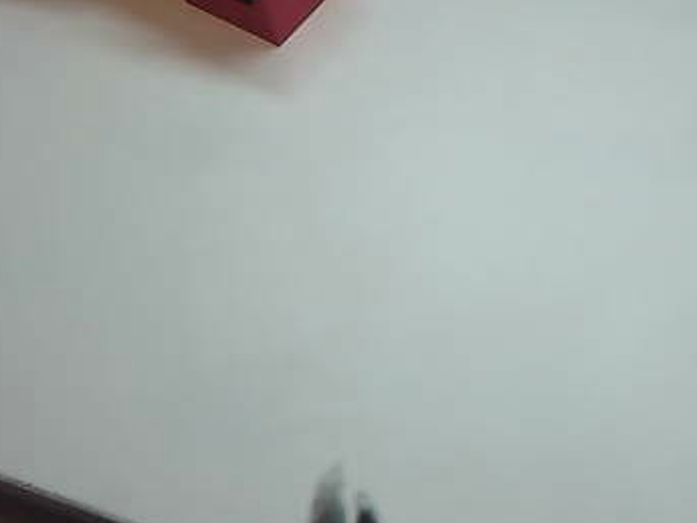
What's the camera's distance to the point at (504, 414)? about 26.8cm
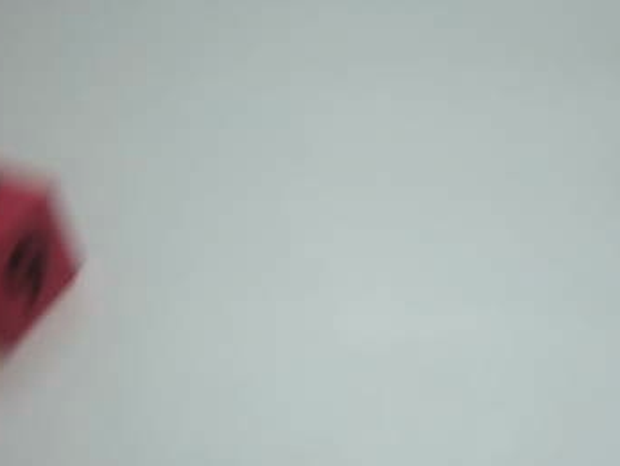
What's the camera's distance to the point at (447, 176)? about 42.2cm
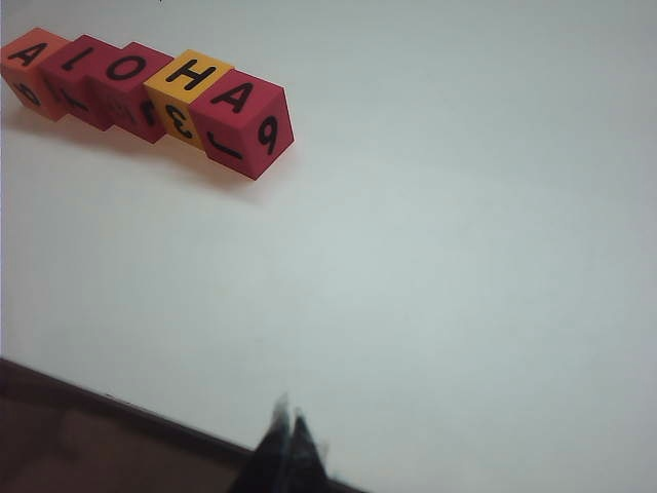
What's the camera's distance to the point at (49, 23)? about 51.5cm
